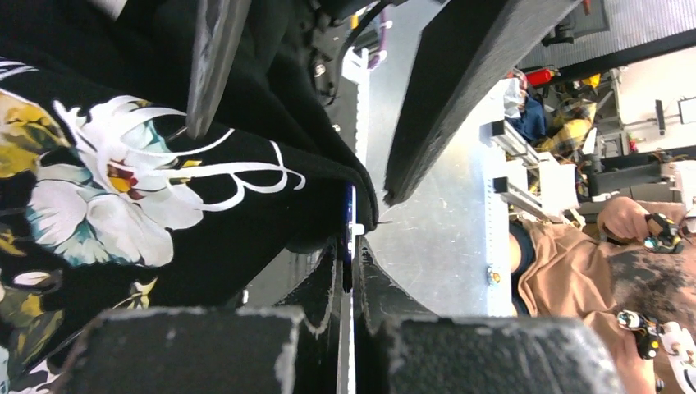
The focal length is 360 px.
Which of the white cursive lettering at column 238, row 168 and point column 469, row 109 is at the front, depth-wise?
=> point column 469, row 109
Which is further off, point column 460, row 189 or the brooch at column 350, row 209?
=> point column 460, row 189
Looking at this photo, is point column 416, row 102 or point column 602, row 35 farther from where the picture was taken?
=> point column 602, row 35
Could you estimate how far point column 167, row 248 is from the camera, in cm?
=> 14.2
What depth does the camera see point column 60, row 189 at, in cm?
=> 12.9
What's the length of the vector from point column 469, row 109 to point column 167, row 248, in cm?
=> 12.4
